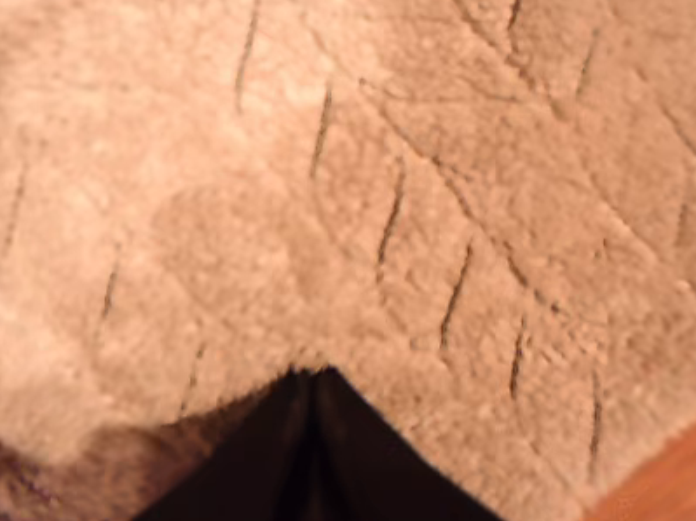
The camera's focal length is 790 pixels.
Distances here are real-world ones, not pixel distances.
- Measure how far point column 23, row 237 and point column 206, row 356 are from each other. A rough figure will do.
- 3 cm
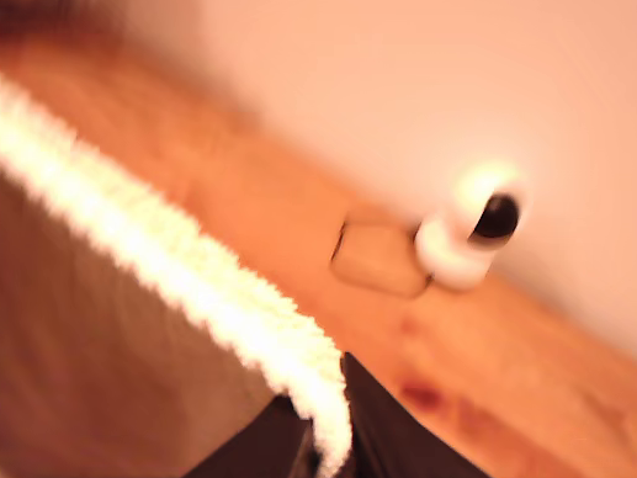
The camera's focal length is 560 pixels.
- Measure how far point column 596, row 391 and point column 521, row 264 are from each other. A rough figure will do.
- 17 cm
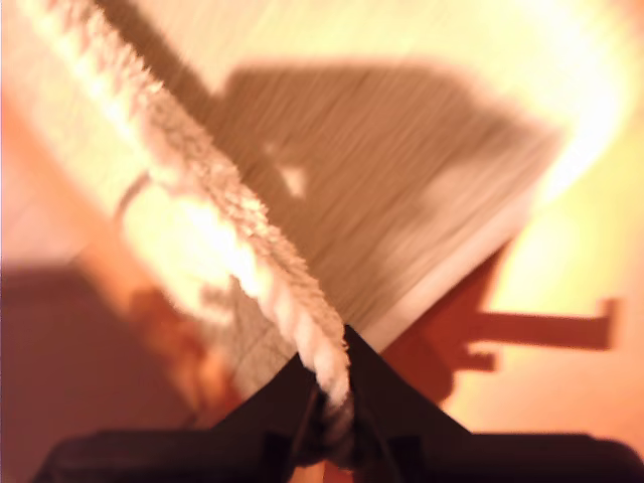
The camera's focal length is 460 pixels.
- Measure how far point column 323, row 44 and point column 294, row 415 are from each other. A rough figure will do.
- 14 cm
